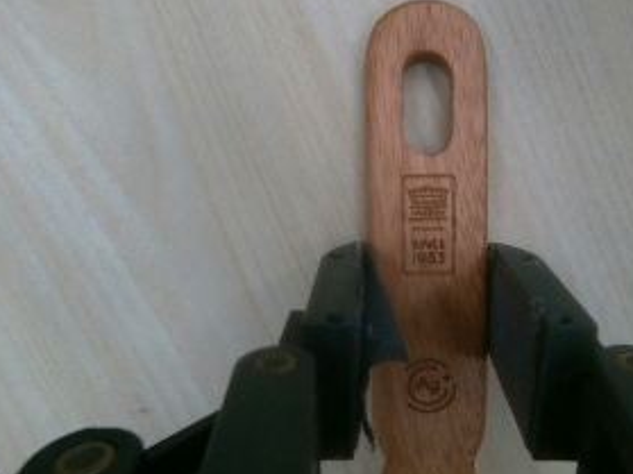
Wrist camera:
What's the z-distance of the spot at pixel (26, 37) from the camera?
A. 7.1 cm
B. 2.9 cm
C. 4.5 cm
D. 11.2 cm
D

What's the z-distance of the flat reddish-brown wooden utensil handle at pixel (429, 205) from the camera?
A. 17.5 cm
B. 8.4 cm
B

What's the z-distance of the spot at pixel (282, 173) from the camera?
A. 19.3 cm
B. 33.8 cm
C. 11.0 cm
C

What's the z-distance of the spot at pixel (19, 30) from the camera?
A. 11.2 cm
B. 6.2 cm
A

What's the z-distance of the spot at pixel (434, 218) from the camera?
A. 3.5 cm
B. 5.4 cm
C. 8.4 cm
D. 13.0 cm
C

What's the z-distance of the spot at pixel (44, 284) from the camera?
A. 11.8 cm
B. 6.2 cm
A

